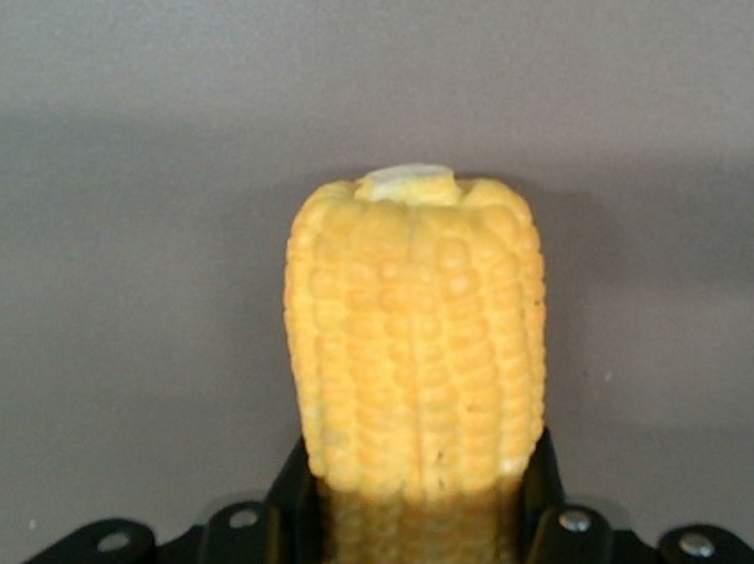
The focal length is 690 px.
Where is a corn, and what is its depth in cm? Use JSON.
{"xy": [414, 265], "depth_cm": 12.4}
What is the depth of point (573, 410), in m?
0.167
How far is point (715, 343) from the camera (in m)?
0.162
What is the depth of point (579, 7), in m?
0.149
